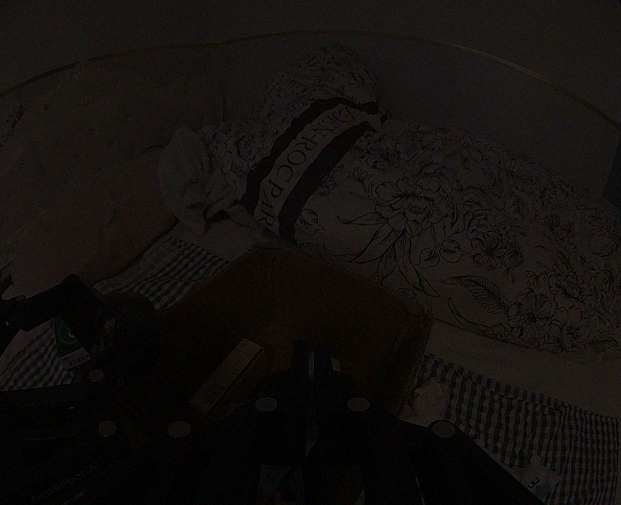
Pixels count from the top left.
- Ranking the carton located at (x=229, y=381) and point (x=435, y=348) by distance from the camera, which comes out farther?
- Point (x=435, y=348)
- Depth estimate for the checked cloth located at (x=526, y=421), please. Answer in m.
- Approximately 0.266 m
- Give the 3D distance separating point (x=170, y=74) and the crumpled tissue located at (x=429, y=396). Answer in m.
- Approximately 1.693 m
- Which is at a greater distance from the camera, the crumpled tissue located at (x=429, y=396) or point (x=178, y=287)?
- Point (x=178, y=287)
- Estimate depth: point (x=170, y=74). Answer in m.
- Approximately 1.135 m
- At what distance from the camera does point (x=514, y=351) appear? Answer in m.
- Approximately 0.385 m
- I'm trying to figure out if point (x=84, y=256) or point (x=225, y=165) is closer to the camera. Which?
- Point (x=84, y=256)
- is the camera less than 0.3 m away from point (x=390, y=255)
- No
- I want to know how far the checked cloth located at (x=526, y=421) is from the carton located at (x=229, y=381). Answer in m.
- Approximately 0.435 m
